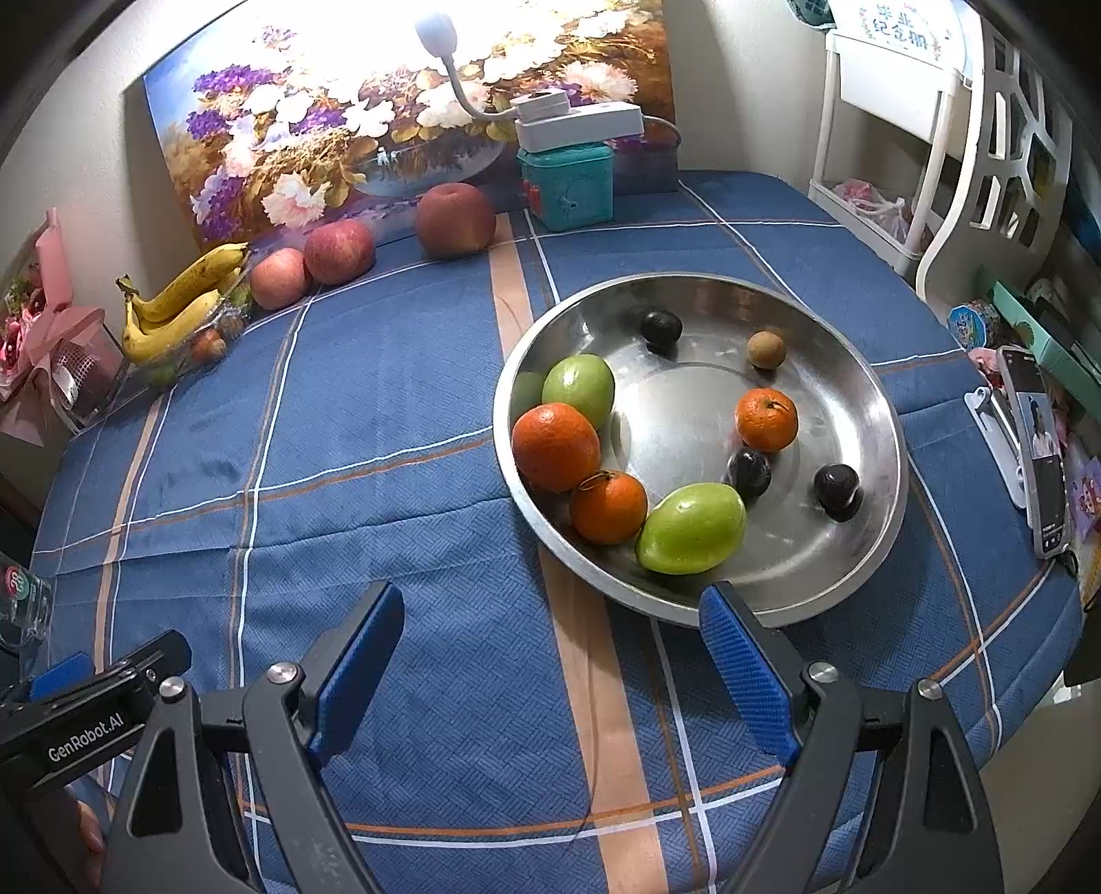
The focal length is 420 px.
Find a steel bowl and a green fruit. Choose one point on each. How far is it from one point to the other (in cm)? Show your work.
Steel bowl: pixel (667, 432), depth ~ 23.3 cm
Green fruit: pixel (697, 526), depth ~ 16.8 cm
Offset across the image ~ 4.5 cm
Depth offset = 23.3 - 16.8 = 6.5 cm
Total distance = sqrt(offset across the image**2 + depth offset**2) = sqrt(4.5**2 + 6.5**2) = 7.9 cm
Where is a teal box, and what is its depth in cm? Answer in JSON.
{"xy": [568, 184], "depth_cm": 32.0}
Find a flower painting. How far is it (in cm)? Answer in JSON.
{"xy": [376, 128], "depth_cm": 30.1}
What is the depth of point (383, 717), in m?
0.168
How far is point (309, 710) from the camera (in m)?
0.060
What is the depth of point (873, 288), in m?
0.292
